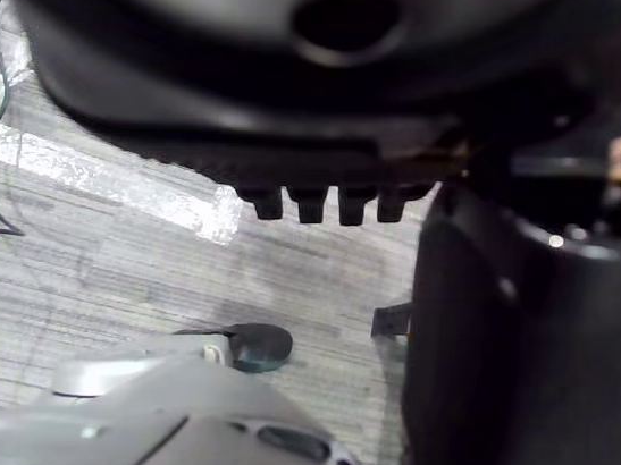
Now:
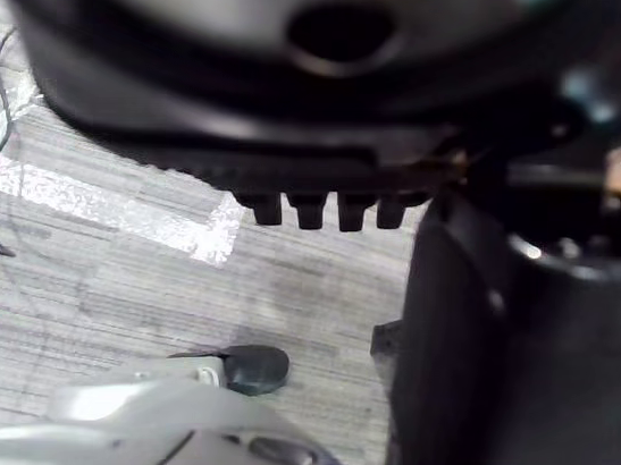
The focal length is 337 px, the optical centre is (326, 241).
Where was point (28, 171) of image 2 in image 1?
[28, 141]
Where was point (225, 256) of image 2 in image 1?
[230, 235]
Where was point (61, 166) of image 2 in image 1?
[62, 136]
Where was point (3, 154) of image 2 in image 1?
[2, 122]
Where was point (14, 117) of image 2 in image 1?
[11, 83]
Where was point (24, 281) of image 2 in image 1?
[26, 254]
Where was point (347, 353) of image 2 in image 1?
[349, 334]
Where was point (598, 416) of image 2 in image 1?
moved
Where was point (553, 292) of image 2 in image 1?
on the gripper
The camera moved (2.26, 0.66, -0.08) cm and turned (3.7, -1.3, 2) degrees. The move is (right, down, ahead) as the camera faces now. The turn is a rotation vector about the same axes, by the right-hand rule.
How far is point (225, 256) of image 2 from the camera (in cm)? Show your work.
Same point in image 1: (230, 235)
Lens distortion: small
Without the rotation = (230, 235) rotated by (-3.7, 1.3, -2) degrees = (238, 260)
Disparity in x = 238 − 225 = 13 px
Pixels from centre = 238 − 326 = -88 px
Depth = (focal length × move right − pixels from centre × move ahead) ÷ disparity = (337 × 2.26 − (-88) × (-0.08)) ÷ 13 = (761.62 − 7.04) ÷ 13 = 754.58 ÷ 13 = 58.0 cm
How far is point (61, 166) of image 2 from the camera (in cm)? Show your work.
Same point in image 1: (62, 136)
Lens distortion: small
Without the rotation = (62, 136) rotated by (-3.7, 1.3, -2) degrees = (75, 170)
Disparity in x = 75 − 61 = 14 px
Pixels from centre = 75 − 326 = -251 px
Depth = (focal length × move right − pixels from centre × move ahead) ÷ disparity = (337 × 2.26 − (-251) × (-0.08)) ÷ 14 = (761.62 − 20.08) ÷ 14 = 741.54 ÷ 14 = 53.0 cm
